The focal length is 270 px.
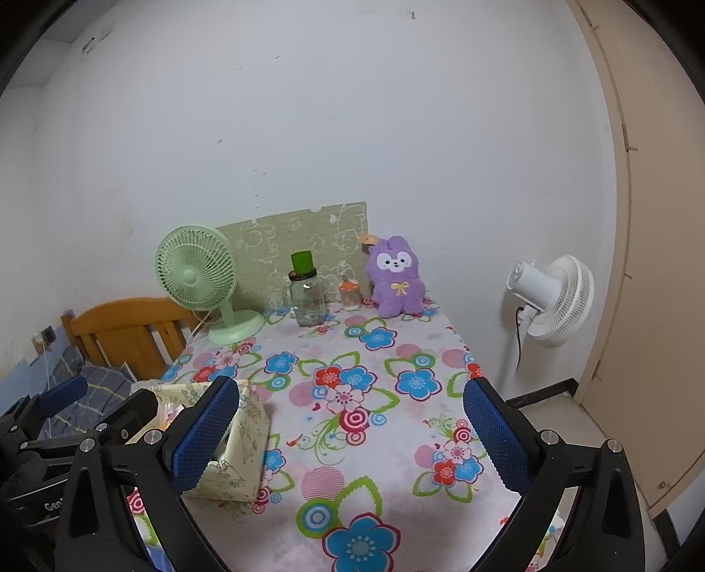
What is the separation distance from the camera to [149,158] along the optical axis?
597 mm

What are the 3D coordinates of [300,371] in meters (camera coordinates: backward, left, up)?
(-0.522, 0.099, -0.139)

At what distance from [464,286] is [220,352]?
73.6 centimetres

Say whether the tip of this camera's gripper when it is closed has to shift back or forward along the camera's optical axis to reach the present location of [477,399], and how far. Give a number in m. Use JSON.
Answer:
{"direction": "back", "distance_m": 0.031}

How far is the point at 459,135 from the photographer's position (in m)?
0.62

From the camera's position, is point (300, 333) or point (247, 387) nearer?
point (247, 387)

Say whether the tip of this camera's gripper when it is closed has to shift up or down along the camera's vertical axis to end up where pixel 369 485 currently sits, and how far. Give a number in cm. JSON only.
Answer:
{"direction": "down", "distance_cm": 19.4}

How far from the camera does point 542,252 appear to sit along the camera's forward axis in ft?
2.52

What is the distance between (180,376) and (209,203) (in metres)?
0.49

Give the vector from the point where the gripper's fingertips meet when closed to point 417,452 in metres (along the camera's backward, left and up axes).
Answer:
(-0.189, -0.089, -0.168)

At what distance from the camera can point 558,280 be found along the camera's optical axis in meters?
0.62

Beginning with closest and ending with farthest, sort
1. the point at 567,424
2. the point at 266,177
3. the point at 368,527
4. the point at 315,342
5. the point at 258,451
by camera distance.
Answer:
the point at 368,527 < the point at 258,451 < the point at 315,342 < the point at 266,177 < the point at 567,424

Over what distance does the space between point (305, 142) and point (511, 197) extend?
63.7cm

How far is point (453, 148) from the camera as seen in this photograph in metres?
0.64

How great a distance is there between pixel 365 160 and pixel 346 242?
238mm

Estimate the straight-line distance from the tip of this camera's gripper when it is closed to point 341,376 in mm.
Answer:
381

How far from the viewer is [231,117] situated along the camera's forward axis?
1.913 ft

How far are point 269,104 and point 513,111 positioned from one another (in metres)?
0.73

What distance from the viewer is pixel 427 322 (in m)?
0.63

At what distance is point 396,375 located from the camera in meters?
0.48

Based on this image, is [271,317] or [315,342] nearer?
[315,342]

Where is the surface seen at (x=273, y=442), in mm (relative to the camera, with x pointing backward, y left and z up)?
(-362, 116, -214)

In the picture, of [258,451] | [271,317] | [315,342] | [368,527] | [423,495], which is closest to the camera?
[368,527]

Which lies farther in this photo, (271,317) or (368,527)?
(271,317)

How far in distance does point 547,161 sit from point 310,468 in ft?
3.43

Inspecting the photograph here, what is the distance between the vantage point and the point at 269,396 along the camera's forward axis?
1.518 feet

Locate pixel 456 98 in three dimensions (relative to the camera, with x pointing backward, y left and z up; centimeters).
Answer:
(-57.5, -30.7, 58.4)
